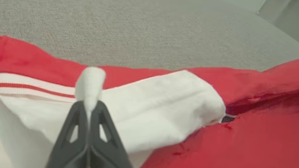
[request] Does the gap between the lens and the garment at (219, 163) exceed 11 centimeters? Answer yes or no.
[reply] Yes
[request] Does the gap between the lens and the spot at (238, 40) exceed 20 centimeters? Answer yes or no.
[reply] Yes
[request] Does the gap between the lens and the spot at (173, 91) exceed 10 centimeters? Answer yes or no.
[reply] Yes
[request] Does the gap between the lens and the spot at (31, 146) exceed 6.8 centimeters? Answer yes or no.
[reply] Yes
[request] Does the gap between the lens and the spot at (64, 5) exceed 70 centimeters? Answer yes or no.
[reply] No
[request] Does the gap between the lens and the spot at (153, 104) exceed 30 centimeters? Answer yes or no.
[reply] No
